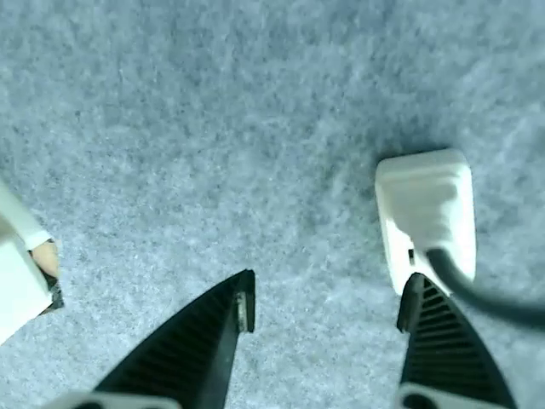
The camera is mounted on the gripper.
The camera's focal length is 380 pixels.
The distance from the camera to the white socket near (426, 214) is 12 cm.
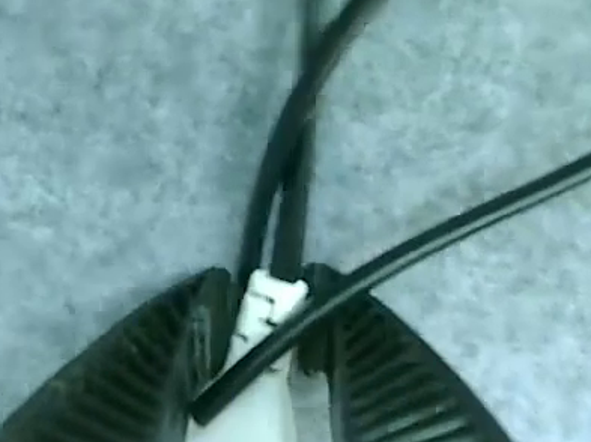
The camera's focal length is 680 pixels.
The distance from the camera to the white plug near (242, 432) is 11 cm.
